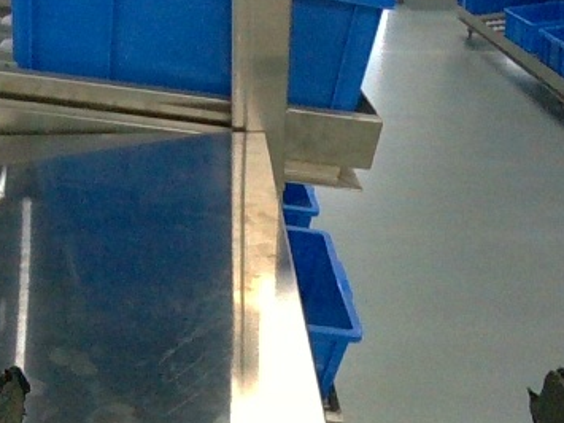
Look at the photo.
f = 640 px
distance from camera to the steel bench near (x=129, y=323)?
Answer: 43.7 cm.
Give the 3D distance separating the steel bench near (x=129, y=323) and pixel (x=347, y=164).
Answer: 49.1 cm.
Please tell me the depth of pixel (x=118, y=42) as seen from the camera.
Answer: 80.8 cm.
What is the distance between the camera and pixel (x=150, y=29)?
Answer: 80.2 cm.
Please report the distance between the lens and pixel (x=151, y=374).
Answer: 39.3 cm.
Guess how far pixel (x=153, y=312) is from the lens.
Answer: 45.0 cm.
